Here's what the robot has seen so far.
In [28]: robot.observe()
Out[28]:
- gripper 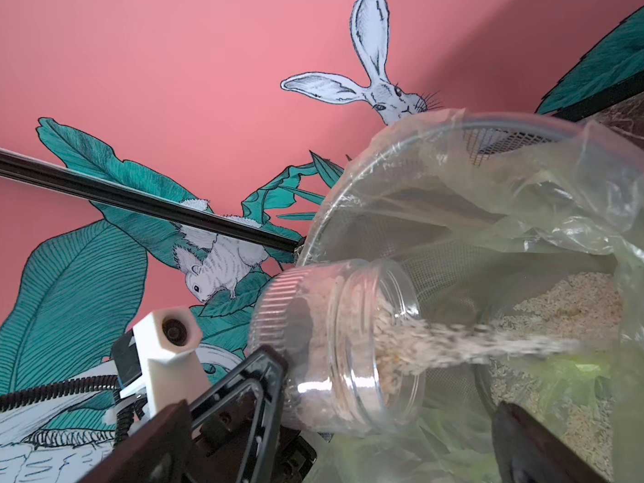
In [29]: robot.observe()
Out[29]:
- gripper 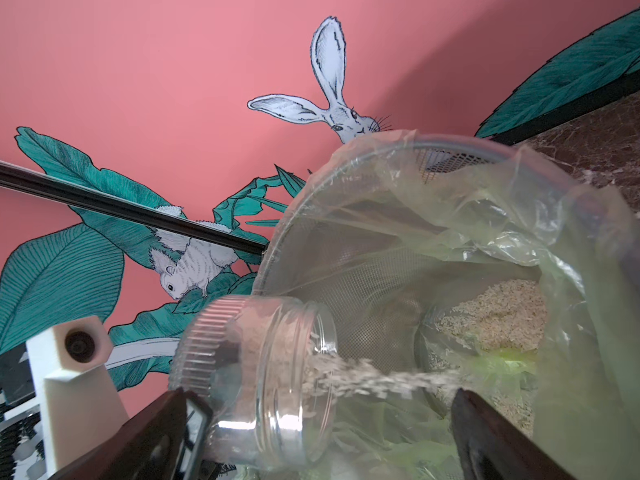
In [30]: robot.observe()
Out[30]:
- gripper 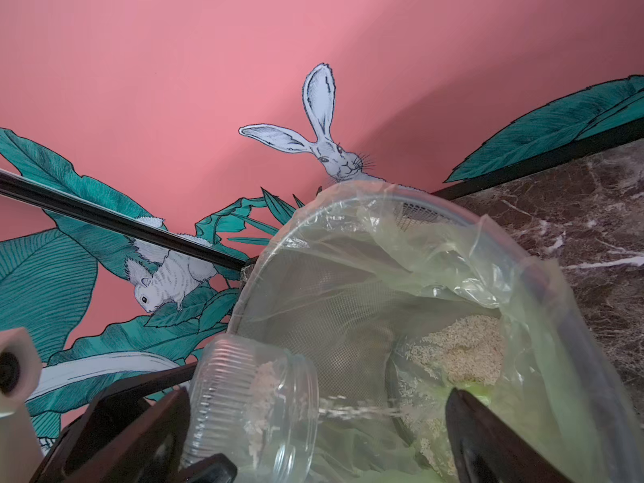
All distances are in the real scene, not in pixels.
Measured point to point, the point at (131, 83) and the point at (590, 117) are 0.59 m apart.
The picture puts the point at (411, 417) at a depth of 0.37 m.
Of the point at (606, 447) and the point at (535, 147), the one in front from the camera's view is the point at (606, 447).
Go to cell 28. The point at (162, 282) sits 0.70 m from the camera.
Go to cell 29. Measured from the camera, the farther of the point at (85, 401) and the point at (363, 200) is the point at (363, 200).
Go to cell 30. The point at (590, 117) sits 0.35 m from the camera.
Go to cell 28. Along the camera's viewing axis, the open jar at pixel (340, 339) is 0.14 m out.
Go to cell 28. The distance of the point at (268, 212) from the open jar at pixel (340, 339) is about 0.63 m.
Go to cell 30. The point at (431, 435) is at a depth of 0.35 m.
